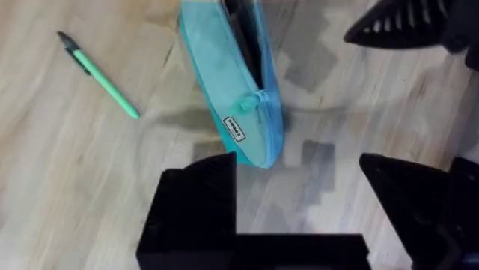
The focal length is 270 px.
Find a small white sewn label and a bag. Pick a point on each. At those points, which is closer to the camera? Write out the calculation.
Small white sewn label: at (232, 126), depth ≈ 31.1 cm
Bag: at (221, 23), depth ≈ 27.1 cm
Comparison: 27.1 < 31.1
Answer: bag
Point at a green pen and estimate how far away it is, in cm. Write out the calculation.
Location: (72, 48)
Opposite edges: (57, 32), (135, 119)
Size in the image = sqrt((135 - 57)^2 + (119 - 32)^2) = 117 px
Physical size ≈ 14.7 cm
Depth = focal length * physical size / size in the image = 270 * 14.7 / 117 = 33.9 cm
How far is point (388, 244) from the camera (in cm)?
36.5
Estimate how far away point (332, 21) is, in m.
0.37
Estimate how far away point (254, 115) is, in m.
0.28
